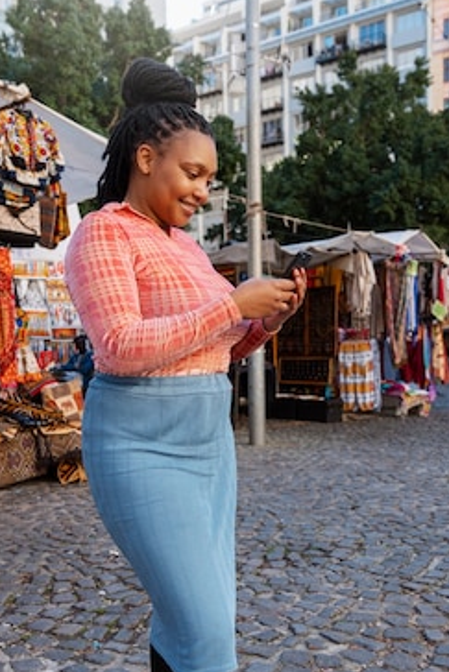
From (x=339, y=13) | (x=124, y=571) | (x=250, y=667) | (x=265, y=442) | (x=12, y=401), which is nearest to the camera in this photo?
(x=250, y=667)

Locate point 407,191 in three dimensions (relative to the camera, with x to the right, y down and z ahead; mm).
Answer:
(5383, -4232, 23465)

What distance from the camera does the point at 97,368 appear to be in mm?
1902

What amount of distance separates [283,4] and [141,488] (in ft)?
267

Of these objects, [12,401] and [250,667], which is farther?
[12,401]

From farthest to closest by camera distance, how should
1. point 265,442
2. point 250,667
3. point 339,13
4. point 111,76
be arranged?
point 339,13, point 111,76, point 265,442, point 250,667

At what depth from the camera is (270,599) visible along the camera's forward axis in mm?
4110

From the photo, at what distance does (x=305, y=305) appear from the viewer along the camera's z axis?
13.6m

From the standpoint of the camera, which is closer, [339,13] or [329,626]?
[329,626]

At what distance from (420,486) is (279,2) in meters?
77.2

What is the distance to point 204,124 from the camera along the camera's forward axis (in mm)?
2007

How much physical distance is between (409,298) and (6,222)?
780 centimetres

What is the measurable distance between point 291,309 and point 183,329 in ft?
0.99

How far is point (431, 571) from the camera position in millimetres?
4549

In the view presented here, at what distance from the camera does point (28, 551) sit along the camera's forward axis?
506cm

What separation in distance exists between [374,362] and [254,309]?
11.3 meters

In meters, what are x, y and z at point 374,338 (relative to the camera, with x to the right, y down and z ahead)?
(2.46, 0.05, 12.93)

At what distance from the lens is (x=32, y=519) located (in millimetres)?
5938

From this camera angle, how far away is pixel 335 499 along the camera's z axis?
668cm

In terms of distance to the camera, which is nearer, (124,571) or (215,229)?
(124,571)

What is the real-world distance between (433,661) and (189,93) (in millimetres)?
2514

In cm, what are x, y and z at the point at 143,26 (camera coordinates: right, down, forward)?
(-250, -955, 2555)

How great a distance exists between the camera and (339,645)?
11.3 feet
